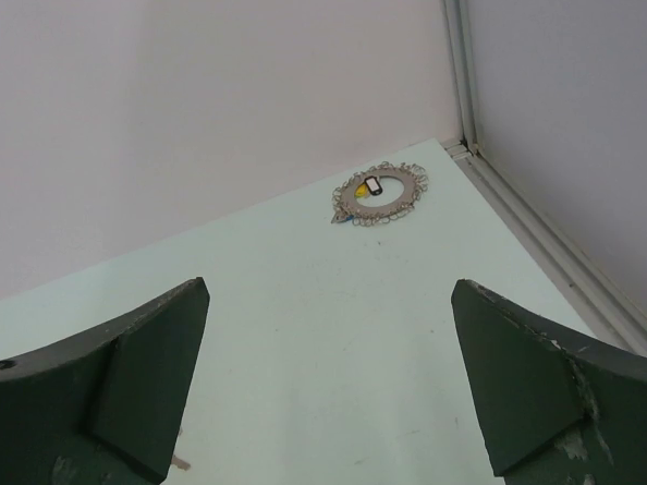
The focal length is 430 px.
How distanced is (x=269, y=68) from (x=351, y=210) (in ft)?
0.871

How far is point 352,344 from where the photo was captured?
1.697 ft

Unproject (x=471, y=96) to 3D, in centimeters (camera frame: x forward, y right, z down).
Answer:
(73.8, 25.9, -25.6)

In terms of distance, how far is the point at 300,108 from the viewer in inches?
28.96

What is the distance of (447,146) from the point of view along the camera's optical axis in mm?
792

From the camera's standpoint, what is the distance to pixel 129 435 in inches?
3.72

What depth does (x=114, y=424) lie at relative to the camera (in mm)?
89

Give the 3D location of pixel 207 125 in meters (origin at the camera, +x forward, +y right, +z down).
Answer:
(0.730, -0.198, -0.199)

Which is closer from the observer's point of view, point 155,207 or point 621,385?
point 621,385

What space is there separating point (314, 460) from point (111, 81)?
61.4 centimetres

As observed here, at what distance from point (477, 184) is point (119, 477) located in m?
0.676

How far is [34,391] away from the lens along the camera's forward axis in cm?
6.5

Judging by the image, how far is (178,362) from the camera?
0.405 feet

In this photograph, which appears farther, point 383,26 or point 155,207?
point 155,207

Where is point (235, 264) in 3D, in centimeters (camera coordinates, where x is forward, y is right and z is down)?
(71.0, -14.5, 3.6)

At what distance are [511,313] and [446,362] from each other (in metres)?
0.381

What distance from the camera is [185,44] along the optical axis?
0.644 meters

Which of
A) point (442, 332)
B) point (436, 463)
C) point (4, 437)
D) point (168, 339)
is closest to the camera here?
point (4, 437)

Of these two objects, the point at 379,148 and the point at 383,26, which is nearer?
the point at 383,26

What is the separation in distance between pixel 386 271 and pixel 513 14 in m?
0.359

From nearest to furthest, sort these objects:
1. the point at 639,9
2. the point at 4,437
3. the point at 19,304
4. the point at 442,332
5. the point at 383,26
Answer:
the point at 4,437 → the point at 639,9 → the point at 442,332 → the point at 383,26 → the point at 19,304

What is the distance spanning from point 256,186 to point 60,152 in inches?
13.15

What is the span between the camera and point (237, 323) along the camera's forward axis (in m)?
0.609
